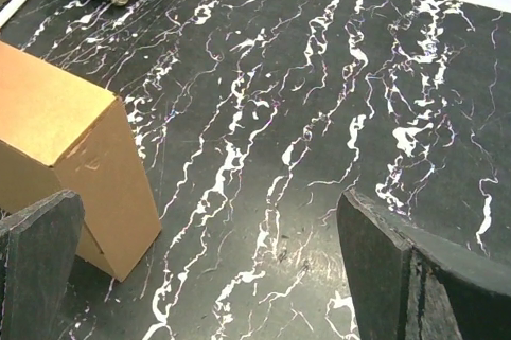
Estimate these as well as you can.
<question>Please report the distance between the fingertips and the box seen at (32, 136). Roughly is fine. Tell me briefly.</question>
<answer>About 16 cm from the box.</answer>
